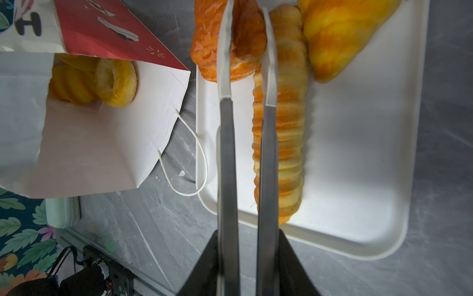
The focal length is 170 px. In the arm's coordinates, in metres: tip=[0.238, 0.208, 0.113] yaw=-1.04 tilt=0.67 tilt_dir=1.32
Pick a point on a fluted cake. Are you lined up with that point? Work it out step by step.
Fluted cake: at (69, 87)
Going straight down, the gripper lands at: (245, 237)
Error right in the picture ~ -0.392 m
Error up in the picture ~ 0.146 m
Picture right, in the arm's axes = (cos(yaw), sin(yaw)) = (cos(-1.04), sin(-1.04)) = (0.506, -0.862)
Picture up, in the arm's axes = (-sin(yaw), cos(yaw)) = (0.862, 0.506)
Move = error right * picture right + error up * picture up = -0.392 * (0.506, -0.862) + 0.146 * (0.862, 0.506) = (-0.073, 0.412) m
New position = tip + move = (0.238, 0.208) + (-0.073, 0.412) = (0.165, 0.620) m
Distance to move = sqrt((-0.073)**2 + 0.412**2) = 0.418 m
Lined up (within 0.02 m)? 0.418 >= 0.02, so no
